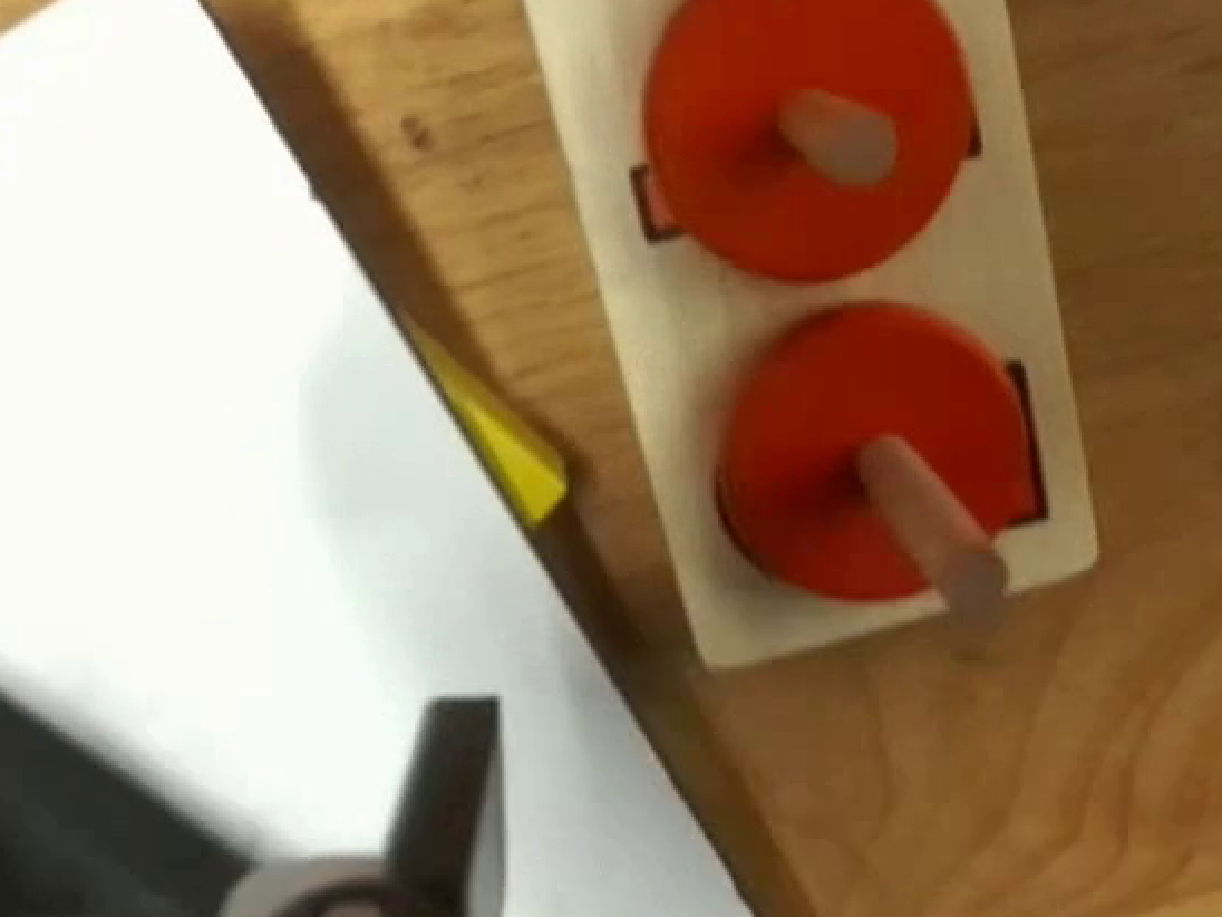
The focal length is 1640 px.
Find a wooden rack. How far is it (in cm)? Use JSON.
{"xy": [754, 625], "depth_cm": 21.1}
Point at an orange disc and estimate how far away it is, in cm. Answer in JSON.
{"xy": [812, 460], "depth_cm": 19.9}
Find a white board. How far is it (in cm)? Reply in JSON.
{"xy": [139, 469], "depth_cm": 18.7}
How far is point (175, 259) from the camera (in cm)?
17.9
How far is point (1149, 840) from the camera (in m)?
0.242
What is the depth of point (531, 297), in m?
0.207
